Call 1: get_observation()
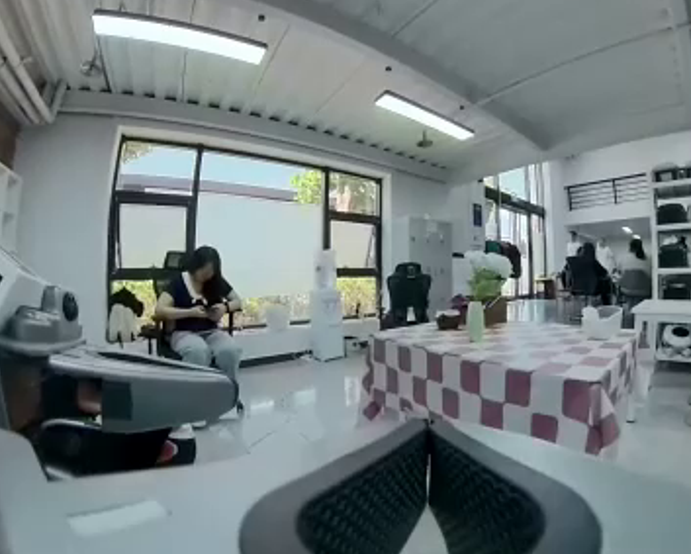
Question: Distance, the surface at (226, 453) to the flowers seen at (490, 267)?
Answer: ~1.86 meters.

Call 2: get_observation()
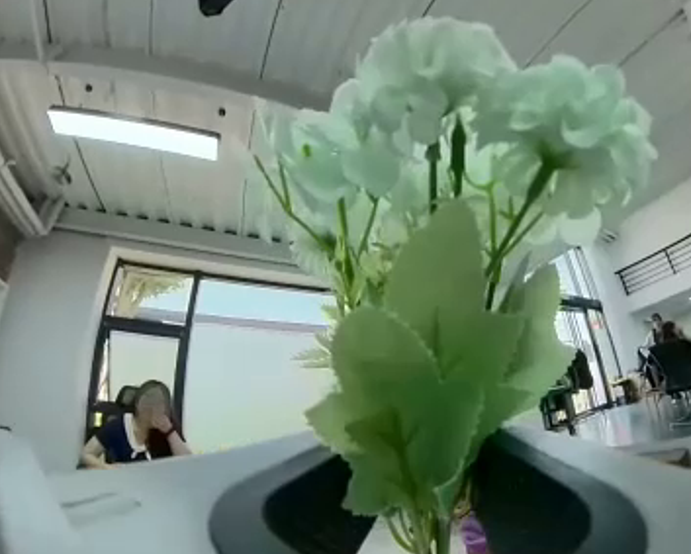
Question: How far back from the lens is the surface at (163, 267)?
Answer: ~3.33 meters.

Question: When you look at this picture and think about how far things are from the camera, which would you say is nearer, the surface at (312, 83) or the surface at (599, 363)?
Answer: The surface at (312, 83).

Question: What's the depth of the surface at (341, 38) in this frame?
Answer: ~1.45 meters.

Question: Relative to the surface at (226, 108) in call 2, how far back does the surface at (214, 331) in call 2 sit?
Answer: ~1.33 meters.

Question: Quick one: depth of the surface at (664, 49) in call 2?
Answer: ~0.92 meters.

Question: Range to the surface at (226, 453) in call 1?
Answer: ~1.71 meters.

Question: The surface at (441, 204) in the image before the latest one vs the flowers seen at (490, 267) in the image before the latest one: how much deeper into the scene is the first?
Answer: ~4.07 meters.

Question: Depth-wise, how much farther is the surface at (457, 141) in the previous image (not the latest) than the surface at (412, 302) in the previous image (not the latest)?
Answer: ~0.52 meters.

